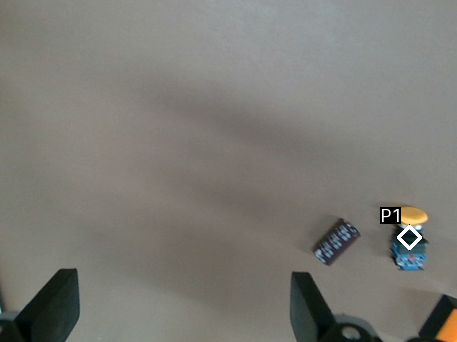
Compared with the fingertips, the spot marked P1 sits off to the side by 269 mm right.
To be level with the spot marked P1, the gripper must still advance 299 mm.
